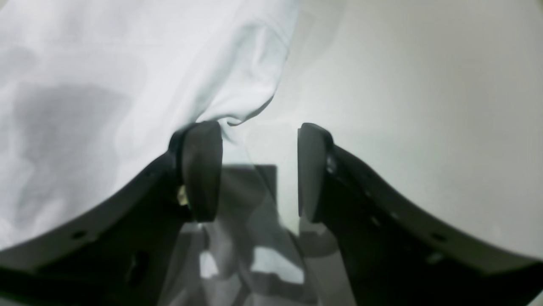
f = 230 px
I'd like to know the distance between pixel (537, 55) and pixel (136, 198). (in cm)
19.1 centimetres.
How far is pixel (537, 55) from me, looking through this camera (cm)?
11.5 centimetres.
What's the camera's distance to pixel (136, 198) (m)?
0.067 metres.
